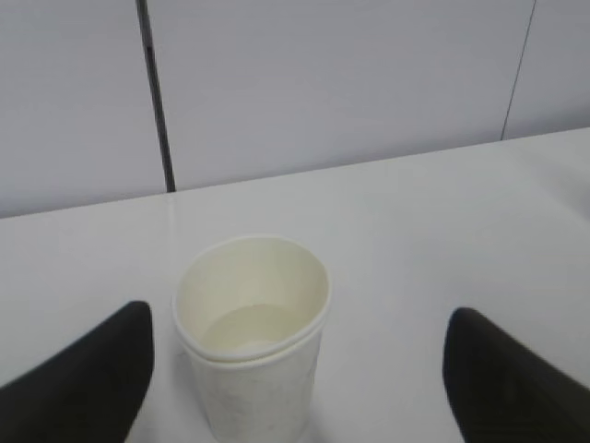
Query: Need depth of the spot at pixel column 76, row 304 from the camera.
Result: It's about 30.1 cm away.
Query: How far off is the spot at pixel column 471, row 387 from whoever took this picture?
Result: 9.6 cm or so.
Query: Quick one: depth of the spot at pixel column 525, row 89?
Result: Somewhere near 50.2 cm.
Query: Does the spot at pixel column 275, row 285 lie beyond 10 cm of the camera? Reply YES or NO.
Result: YES.
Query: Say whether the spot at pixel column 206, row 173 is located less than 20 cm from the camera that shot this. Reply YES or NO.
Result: NO.
